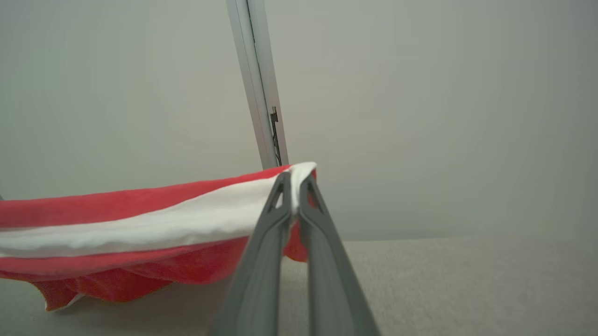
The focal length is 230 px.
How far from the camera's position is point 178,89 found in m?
0.503

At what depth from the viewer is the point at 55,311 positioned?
0.860 ft

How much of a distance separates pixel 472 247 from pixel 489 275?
5.4 centimetres

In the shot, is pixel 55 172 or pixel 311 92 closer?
pixel 311 92

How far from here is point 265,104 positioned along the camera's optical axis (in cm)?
50.2

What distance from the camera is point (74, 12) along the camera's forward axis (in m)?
0.461

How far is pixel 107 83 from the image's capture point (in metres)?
0.517

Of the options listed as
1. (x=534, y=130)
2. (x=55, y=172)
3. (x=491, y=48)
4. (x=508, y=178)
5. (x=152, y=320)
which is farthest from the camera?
(x=55, y=172)

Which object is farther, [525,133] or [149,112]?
[149,112]

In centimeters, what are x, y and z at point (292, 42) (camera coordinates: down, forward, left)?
(-24.1, 44.2, 1.1)

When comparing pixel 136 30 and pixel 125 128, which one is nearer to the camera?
pixel 136 30

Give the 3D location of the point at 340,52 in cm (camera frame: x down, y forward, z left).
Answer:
(-21.8, 43.6, -8.3)

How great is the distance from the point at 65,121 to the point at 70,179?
19.3cm

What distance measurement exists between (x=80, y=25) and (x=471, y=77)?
32.00 inches

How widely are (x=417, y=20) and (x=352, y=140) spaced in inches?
9.70

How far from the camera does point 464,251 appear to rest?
0.281 m

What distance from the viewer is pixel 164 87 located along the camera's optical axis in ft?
1.656

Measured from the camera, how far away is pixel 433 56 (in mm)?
414

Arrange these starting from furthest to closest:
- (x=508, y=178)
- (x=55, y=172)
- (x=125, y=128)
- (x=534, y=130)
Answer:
1. (x=55, y=172)
2. (x=125, y=128)
3. (x=508, y=178)
4. (x=534, y=130)

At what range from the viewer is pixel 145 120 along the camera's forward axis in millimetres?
543

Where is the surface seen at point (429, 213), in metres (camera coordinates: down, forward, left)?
(0.115, 0.551, -0.320)

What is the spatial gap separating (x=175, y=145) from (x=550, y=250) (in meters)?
0.698

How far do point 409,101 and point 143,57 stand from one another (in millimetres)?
567
